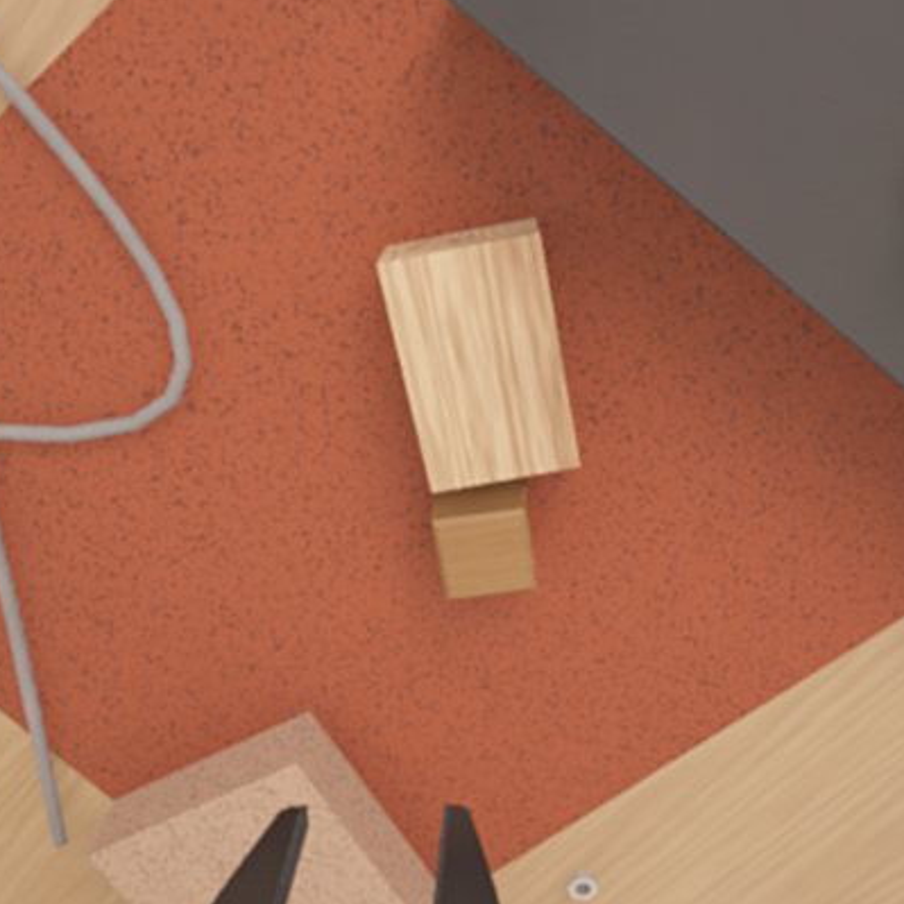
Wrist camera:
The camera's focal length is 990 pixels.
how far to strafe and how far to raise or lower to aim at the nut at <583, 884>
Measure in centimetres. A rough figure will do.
5 cm to the right; 16 cm down

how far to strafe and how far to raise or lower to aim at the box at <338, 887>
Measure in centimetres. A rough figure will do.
4 cm to the left; 14 cm down

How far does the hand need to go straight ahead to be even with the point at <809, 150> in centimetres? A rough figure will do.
around 10 cm

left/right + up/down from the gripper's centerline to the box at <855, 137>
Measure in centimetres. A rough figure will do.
10 cm to the right; 10 cm up

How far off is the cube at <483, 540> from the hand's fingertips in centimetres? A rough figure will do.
around 12 cm

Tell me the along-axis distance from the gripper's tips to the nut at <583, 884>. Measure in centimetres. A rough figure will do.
around 15 cm

